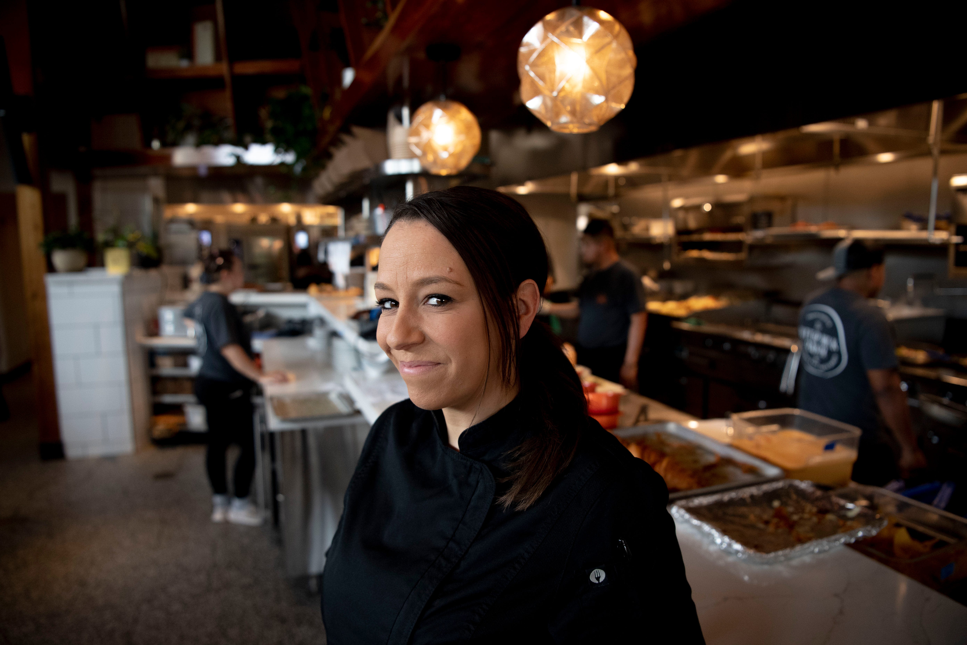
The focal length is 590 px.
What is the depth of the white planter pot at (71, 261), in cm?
523.0
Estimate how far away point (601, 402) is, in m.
2.154
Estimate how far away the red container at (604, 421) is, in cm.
213.5
